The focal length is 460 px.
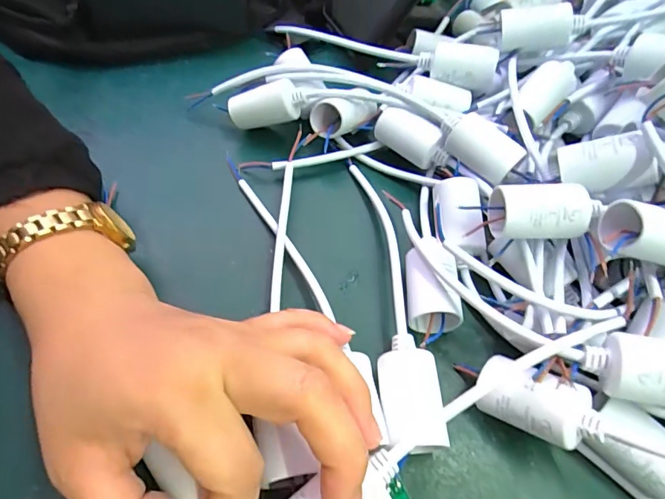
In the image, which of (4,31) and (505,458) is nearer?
(505,458)

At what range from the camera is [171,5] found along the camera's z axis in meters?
0.361

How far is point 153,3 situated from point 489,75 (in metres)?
0.265

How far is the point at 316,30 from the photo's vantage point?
0.358 metres

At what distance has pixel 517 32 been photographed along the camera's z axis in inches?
11.96

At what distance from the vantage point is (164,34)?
14.79 inches

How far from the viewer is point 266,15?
0.421 meters

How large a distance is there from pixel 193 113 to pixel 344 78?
0.116 metres

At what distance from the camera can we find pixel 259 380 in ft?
0.520

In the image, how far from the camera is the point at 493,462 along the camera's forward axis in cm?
22.1

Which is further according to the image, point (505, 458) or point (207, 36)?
point (207, 36)

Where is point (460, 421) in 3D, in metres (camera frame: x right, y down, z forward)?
(0.063, 0.085, 0.227)

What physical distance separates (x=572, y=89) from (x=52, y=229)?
311 mm

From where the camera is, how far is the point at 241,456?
15.8 centimetres

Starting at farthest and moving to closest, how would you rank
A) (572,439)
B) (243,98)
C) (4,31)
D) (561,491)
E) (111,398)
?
(4,31) → (243,98) → (561,491) → (572,439) → (111,398)

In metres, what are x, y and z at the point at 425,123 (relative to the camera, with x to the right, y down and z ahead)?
(0.062, -0.084, 0.306)

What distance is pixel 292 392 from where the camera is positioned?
0.155 m

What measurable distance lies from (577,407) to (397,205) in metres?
0.150

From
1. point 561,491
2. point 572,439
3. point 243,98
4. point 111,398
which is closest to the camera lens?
point 111,398

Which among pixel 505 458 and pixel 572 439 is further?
pixel 505 458

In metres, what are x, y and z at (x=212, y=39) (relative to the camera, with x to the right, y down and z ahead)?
(-0.101, -0.176, 0.387)

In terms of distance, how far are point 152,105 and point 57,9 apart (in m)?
0.122

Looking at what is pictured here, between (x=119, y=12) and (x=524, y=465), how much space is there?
0.419 meters
